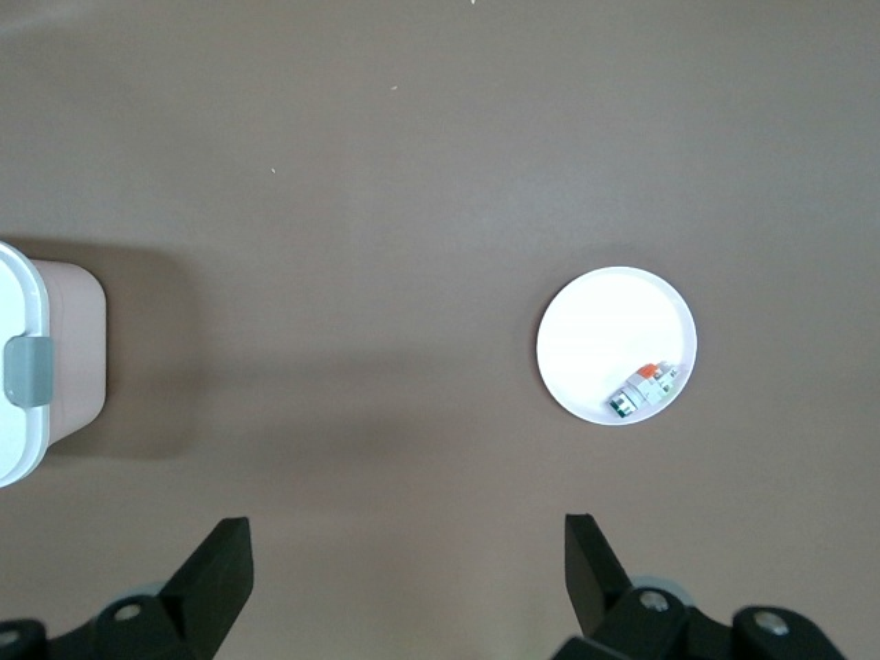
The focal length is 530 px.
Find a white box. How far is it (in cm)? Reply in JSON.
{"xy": [30, 310], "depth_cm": 47.3}
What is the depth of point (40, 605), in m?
0.667
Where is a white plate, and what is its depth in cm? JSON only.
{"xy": [591, 323], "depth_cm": 62.4}
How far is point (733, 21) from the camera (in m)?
0.593
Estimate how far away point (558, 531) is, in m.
0.656
